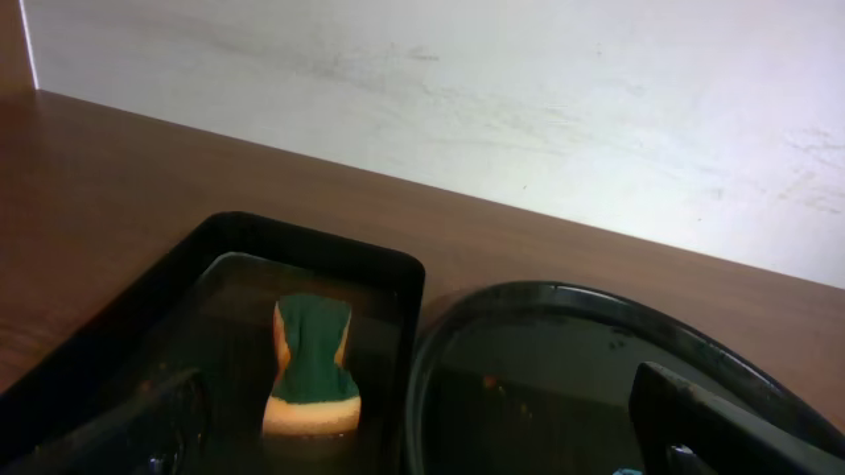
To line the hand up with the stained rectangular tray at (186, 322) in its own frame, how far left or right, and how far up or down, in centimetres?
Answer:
left by 17 cm, down by 11 cm
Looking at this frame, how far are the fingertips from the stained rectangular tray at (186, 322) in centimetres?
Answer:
26 cm
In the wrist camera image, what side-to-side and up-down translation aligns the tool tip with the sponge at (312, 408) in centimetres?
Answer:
left by 6 cm, down by 12 cm
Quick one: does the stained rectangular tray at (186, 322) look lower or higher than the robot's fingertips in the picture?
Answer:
higher
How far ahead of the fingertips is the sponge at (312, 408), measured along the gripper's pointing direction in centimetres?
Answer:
10 cm
